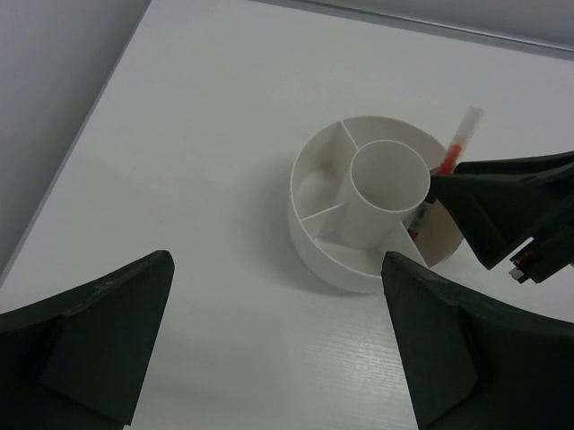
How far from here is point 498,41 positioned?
51.1 centimetres

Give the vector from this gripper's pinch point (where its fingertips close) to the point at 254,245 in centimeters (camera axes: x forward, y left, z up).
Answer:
(20.6, 3.0, -1.0)

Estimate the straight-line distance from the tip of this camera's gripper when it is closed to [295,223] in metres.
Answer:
0.130

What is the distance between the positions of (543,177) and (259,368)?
0.850ft

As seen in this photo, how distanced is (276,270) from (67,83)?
0.393 metres

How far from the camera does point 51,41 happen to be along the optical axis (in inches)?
16.95

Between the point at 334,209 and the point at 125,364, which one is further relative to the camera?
the point at 334,209

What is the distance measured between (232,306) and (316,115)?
24.3 centimetres

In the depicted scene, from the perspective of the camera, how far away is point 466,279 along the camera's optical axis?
0.352 metres

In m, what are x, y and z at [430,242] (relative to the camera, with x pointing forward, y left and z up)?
(0.299, -0.120, -0.020)

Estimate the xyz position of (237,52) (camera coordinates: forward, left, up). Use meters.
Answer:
(0.456, 0.068, 0.219)

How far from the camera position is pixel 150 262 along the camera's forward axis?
129 millimetres

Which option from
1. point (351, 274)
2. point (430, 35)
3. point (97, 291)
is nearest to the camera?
point (97, 291)

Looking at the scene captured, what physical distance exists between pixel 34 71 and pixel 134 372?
0.457 meters

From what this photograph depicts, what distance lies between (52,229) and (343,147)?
0.993 feet

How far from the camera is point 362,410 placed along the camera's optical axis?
303 mm

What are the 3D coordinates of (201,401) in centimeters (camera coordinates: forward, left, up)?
(30.0, 7.6, -15.7)

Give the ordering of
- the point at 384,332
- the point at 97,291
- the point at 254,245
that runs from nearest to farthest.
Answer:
the point at 97,291 < the point at 384,332 < the point at 254,245

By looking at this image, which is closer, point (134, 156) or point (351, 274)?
point (351, 274)

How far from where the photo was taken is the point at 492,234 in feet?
0.765

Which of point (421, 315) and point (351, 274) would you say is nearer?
point (421, 315)

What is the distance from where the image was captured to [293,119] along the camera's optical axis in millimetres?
419

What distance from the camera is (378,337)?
32.7 centimetres

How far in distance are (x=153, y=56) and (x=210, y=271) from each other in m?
0.297

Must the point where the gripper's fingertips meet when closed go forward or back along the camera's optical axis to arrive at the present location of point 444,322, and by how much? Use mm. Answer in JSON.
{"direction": "back", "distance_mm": 60}

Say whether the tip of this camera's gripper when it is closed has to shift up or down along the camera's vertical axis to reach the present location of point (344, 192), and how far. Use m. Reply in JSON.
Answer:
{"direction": "up", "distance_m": 0.038}

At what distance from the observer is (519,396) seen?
6.3 centimetres
